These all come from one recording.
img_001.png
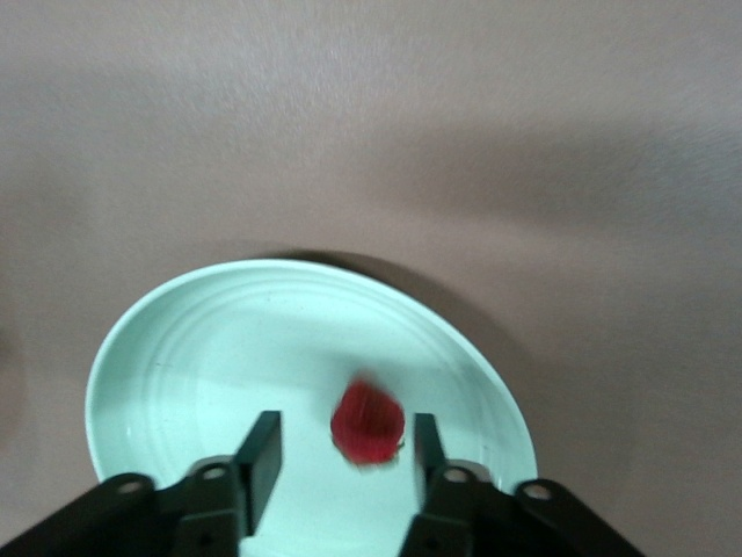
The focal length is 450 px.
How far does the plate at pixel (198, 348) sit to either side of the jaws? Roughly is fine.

7cm left.

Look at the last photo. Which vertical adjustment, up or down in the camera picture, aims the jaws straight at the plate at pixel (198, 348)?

Up.

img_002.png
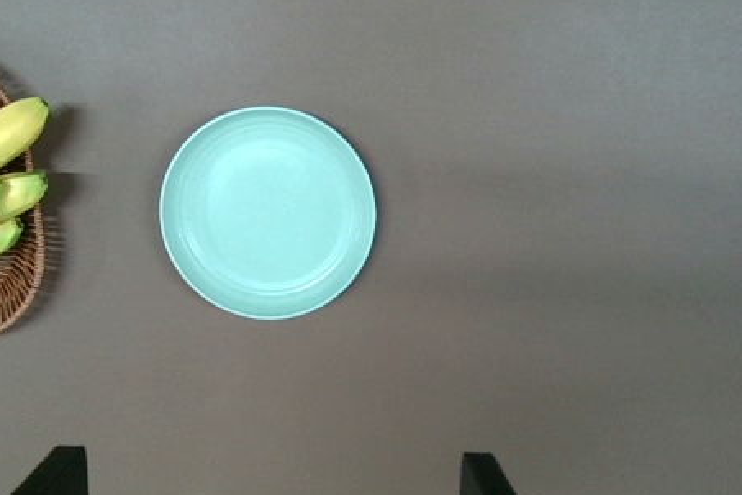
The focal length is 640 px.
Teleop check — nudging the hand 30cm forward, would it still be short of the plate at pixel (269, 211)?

Yep.

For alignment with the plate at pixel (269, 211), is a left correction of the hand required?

Yep.

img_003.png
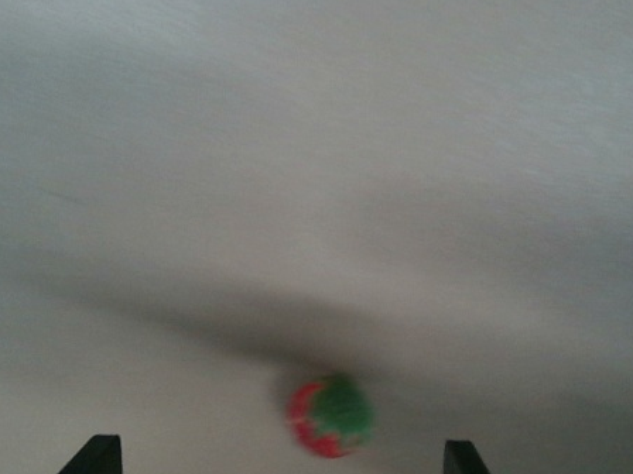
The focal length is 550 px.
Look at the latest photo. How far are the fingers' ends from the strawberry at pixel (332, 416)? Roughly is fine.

4cm.

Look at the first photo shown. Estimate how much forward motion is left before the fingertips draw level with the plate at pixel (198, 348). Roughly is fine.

4cm.

